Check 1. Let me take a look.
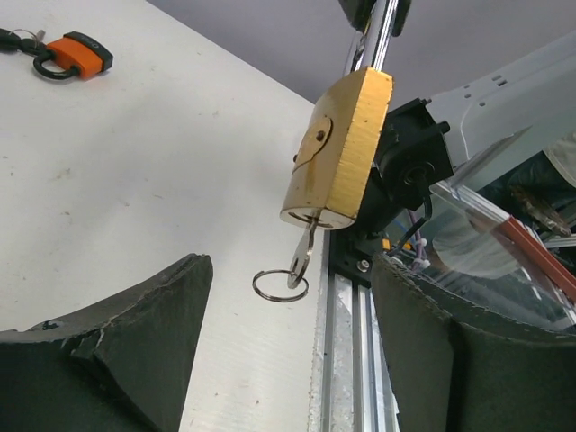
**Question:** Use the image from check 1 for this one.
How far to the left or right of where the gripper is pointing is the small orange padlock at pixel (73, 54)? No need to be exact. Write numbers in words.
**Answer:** Two hundred eleven millimetres to the left

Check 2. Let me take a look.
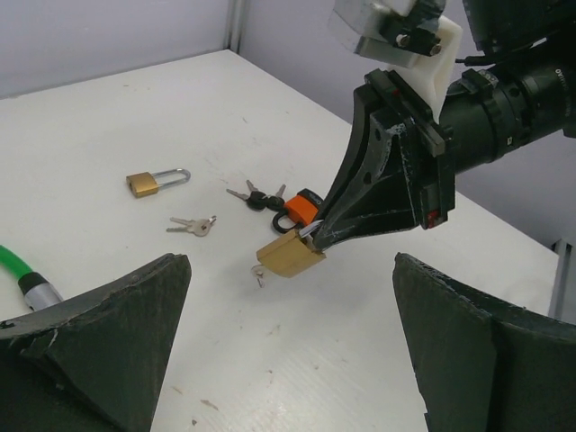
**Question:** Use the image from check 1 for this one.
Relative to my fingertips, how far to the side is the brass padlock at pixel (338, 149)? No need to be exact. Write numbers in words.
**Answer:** Twelve millimetres to the right

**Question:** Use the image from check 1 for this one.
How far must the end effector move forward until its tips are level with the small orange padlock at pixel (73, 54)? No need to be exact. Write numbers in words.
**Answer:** Two hundred fifty-four millimetres

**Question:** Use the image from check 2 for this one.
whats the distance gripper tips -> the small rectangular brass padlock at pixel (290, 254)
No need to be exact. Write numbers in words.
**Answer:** One hundred thirty-four millimetres

